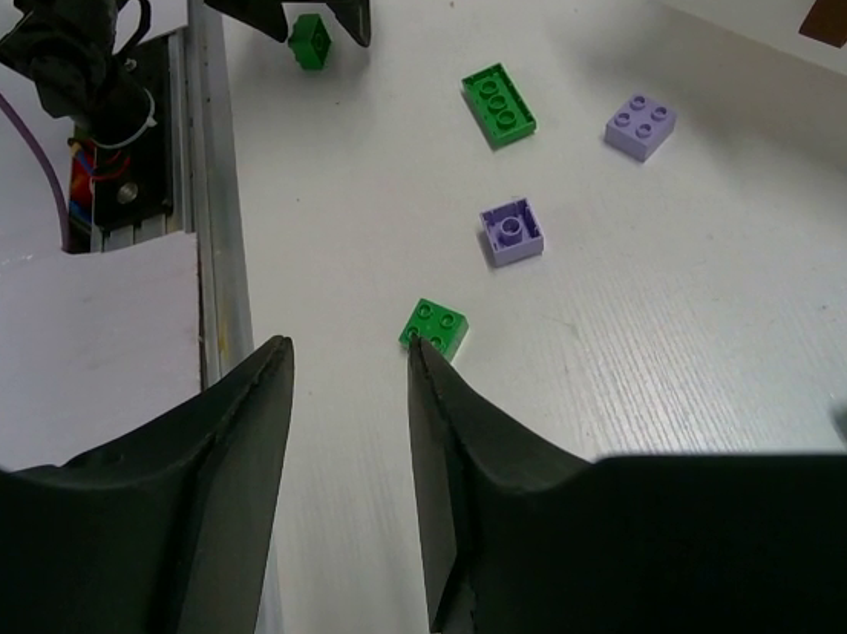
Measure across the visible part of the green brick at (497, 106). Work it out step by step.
True size ≈ 3.3 cm
Edges: (478, 116), (519, 95)
Size in the image = sqrt((519 - 478)^2 + (116 - 95)^2) = 46 px
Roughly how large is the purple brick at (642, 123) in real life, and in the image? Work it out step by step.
True size ≈ 3.7 cm
Edges: (626, 151), (655, 101)
Size in the image = sqrt((655 - 626)^2 + (151 - 101)^2) = 58 px
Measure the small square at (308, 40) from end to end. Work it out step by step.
True size ≈ 4.4 cm
Edges: (299, 18), (321, 68)
Size in the image = sqrt((321 - 299)^2 + (68 - 18)^2) = 55 px
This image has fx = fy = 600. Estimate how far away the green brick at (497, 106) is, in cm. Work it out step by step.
Depth = focal length * true size / size in the image = 600 * 3.3 / 46 = 43.0 cm
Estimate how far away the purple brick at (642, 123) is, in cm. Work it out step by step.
Depth = focal length * true size / size in the image = 600 * 3.7 / 58 = 38.3 cm
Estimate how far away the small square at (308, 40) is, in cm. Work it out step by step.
Depth = focal length * true size / size in the image = 600 * 4.4 / 55 = 48.0 cm
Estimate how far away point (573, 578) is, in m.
0.04
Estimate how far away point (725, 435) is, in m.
0.32
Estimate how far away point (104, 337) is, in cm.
45.7
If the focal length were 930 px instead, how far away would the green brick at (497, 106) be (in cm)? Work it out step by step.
Depth = focal length * true size / size in the image = 930 * 3.3 / 46 = 66.7 cm
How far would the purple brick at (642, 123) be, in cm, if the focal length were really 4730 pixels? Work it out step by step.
Depth = focal length * true size / size in the image = 4730 * 3.7 / 58 = 301.7 cm
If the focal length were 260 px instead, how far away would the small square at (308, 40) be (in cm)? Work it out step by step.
Depth = focal length * true size / size in the image = 260 * 4.4 / 55 = 20.8 cm
